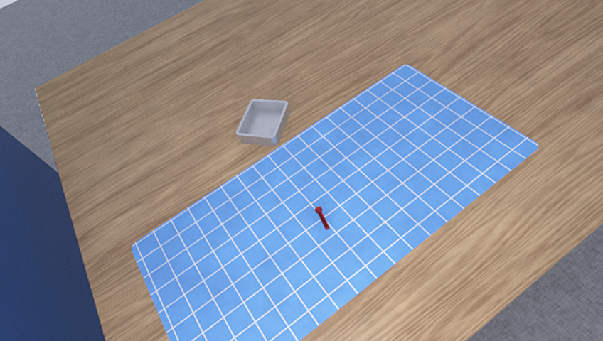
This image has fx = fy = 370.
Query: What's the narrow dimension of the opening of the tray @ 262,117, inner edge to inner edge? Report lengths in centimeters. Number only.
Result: 7.2
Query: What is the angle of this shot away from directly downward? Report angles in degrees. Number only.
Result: 37
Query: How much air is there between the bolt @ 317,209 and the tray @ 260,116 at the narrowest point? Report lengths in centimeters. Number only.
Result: 16.9
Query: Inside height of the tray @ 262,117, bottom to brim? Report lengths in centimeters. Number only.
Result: 1.9
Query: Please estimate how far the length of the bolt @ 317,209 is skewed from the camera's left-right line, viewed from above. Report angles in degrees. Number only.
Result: 69
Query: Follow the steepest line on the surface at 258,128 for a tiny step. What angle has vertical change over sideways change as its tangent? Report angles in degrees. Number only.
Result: 0
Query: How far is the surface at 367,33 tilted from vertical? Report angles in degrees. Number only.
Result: 90
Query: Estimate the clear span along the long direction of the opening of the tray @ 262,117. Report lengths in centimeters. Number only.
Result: 8.6
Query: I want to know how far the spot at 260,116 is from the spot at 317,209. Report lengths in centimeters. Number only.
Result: 26.0
